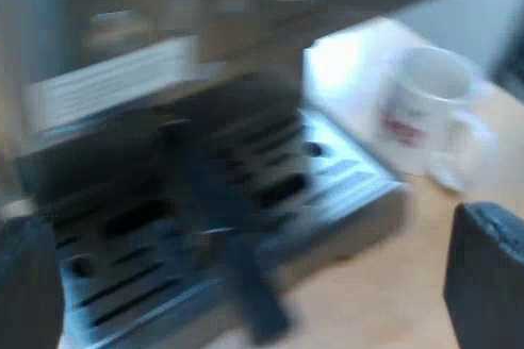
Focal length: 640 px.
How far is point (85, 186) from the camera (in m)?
0.455
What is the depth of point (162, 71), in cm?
27.5
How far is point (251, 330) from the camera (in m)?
0.251
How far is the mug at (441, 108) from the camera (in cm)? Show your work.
Actual size ≈ 11.7 cm
Endpoints: (425, 174), (455, 53)
Size in pixels = √((455 - 425)² + (174 - 53)²) = 125 px
Depth = focal length × actual size / size in pixels = 640 × 11.7 / 125 = 59.9 cm
